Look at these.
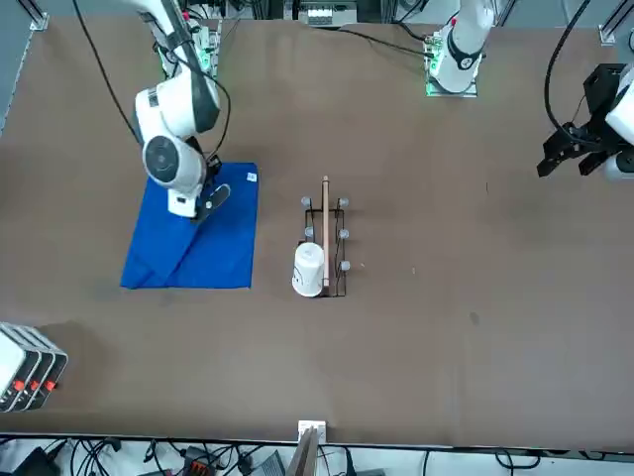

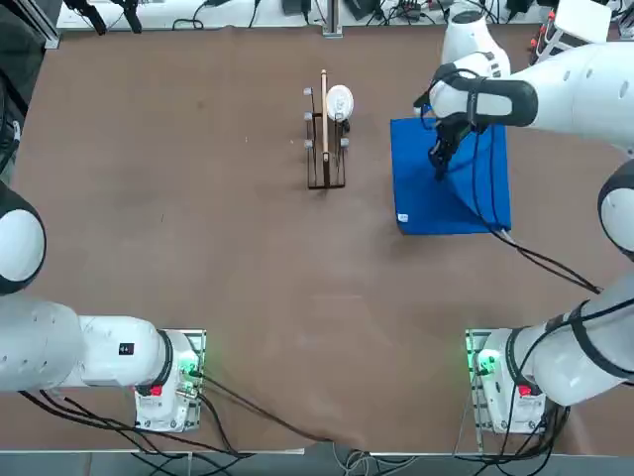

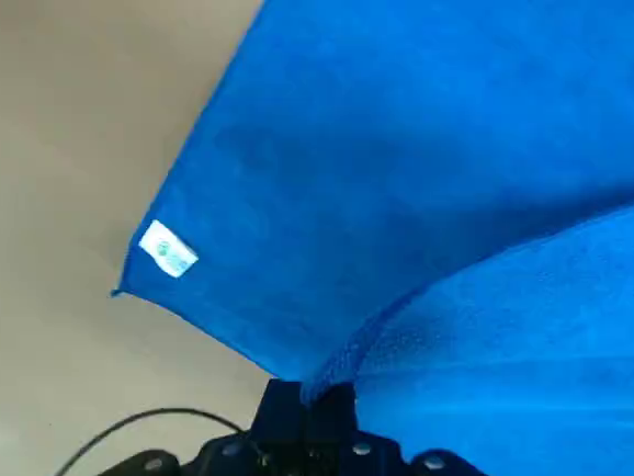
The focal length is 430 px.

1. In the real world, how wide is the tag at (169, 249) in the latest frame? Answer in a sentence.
For the tag at (169, 249) in the latest frame, the width is 3.6 cm.
